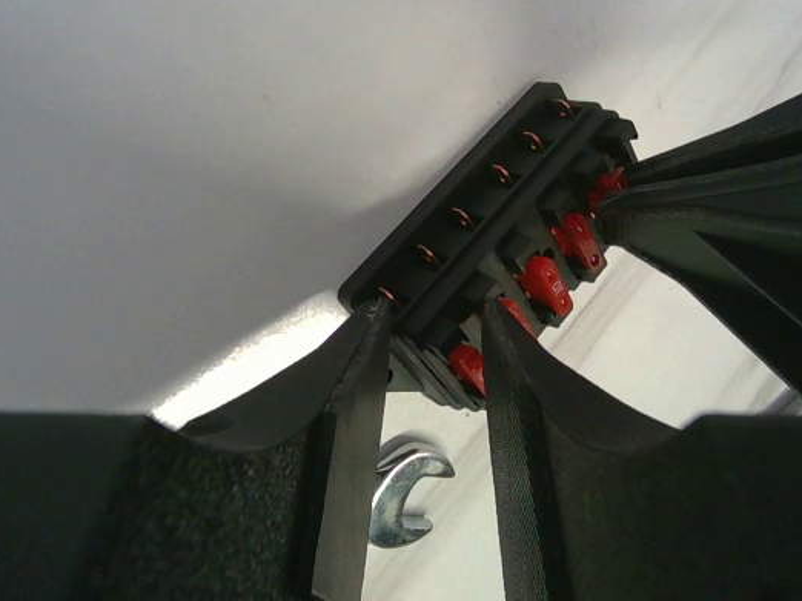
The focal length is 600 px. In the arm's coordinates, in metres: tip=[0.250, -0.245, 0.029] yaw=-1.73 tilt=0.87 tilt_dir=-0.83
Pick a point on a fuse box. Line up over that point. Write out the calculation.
Fuse box: at (481, 225)
Spot straight below the gripper: (409, 307)
Gap right in the picture ≈ 0.021 m
Gap up in the picture ≈ 0.018 m
Picture right, in the arm's axes = (cos(yaw), sin(yaw)) = (cos(-1.73), sin(-1.73)) = (-0.159, -0.987)
Picture up, in the arm's axes = (-sin(yaw), cos(yaw)) = (0.987, -0.159)
Move = gap right × picture right + gap up × picture up = 0.021 × (-0.159, -0.987) + 0.018 × (0.987, -0.159) = (0.014, -0.024) m
Target = tip + move = (0.250, -0.245) + (0.014, -0.024) = (0.264, -0.269) m
Distance to move = √(0.014² + (-0.024)²) = 0.028 m
Lined up before moving (within 0.02 m)? 0.028 ≥ 0.02, so no
